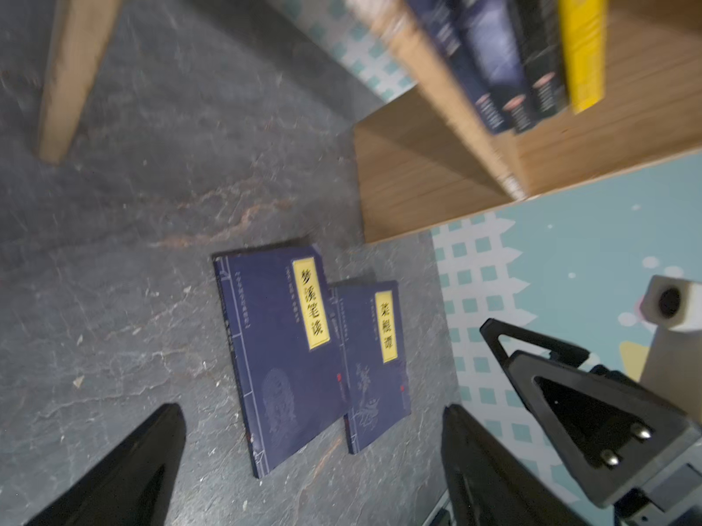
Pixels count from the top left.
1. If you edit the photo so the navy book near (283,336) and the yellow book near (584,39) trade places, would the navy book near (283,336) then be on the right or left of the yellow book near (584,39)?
right
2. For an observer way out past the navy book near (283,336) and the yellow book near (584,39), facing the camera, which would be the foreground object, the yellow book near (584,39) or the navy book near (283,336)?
the navy book
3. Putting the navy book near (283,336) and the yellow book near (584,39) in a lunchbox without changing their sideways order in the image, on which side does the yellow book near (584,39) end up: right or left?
right
